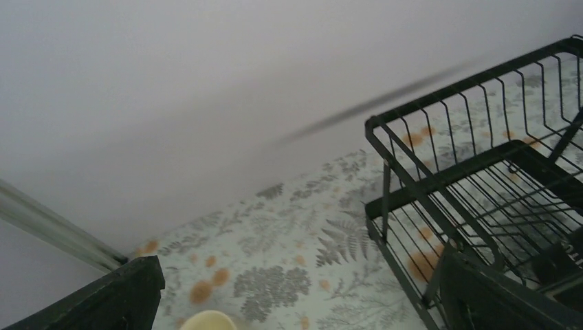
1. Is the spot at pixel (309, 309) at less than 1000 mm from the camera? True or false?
True.
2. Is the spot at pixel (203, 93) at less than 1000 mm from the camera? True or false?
True.
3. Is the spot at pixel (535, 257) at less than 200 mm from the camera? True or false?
False.
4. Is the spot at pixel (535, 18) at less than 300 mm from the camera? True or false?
False.
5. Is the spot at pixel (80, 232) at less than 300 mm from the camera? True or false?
False.
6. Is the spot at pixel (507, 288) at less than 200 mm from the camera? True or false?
True.
